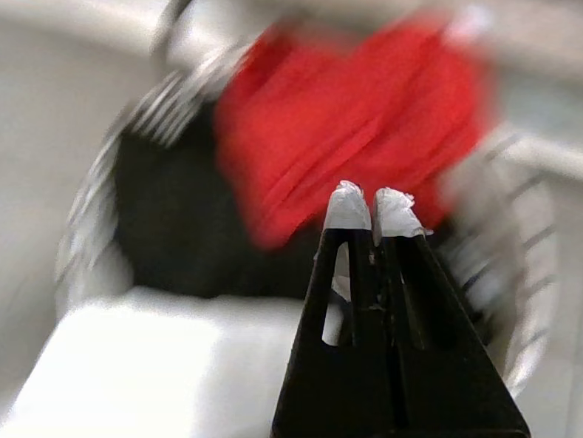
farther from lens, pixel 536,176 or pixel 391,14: Pixel 536,176
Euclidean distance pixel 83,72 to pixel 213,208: 57.8 centimetres
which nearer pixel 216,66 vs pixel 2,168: Pixel 216,66
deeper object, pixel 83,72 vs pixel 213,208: Pixel 83,72
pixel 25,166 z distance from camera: 77.6 centimetres
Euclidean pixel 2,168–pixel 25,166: 3.5 centimetres
